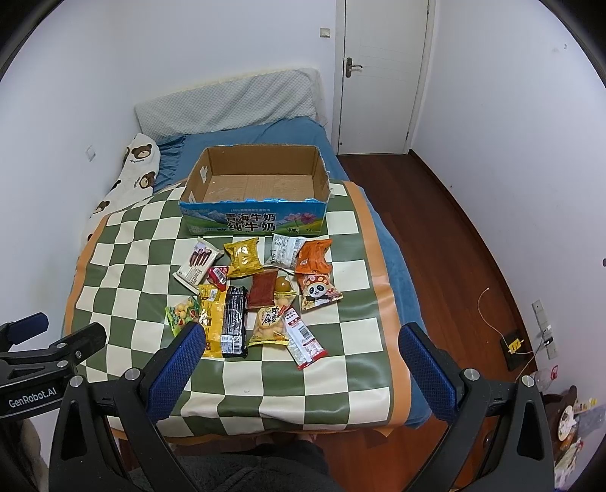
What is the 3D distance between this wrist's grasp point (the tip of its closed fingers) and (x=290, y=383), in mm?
326

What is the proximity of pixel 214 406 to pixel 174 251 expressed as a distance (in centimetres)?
36.5

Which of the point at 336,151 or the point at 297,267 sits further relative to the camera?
the point at 336,151

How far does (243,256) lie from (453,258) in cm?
150.6

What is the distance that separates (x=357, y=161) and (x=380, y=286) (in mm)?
1849

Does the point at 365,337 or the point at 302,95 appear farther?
the point at 302,95

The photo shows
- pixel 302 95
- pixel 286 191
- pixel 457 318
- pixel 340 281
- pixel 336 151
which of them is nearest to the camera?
pixel 340 281

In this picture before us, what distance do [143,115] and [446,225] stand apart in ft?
8.509

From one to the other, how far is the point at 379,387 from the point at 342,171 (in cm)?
110.3

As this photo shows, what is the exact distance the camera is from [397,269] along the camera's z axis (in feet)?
2.066

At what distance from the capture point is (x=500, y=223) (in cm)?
118.9

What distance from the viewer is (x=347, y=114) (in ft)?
5.726

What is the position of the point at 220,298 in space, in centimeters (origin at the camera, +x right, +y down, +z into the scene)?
(-16.8, 8.9, 46.4)

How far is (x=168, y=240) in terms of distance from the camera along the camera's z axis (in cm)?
52.9

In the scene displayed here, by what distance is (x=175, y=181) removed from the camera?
1239 mm

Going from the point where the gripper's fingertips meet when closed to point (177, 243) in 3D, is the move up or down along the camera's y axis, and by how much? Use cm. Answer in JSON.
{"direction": "up", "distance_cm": 6.5}

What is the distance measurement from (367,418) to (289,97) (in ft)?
6.315

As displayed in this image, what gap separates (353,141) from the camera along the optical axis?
78.36 inches

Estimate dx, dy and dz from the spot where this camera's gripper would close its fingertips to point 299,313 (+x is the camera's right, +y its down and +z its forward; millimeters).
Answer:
(-4, 80, 329)

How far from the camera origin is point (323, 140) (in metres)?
1.420

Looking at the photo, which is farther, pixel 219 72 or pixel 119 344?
pixel 219 72

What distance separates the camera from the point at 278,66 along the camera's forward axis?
4.346ft

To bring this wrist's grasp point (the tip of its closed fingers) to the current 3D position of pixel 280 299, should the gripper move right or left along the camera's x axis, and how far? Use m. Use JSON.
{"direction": "left", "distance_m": 0.042}

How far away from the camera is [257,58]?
1241mm

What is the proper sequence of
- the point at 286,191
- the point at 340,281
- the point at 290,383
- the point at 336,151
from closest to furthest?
1. the point at 290,383
2. the point at 340,281
3. the point at 286,191
4. the point at 336,151

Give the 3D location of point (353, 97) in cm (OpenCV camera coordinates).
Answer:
(44.8, -133.7, 160.9)

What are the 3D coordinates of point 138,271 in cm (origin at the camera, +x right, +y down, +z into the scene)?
(-40.9, 4.2, 48.3)
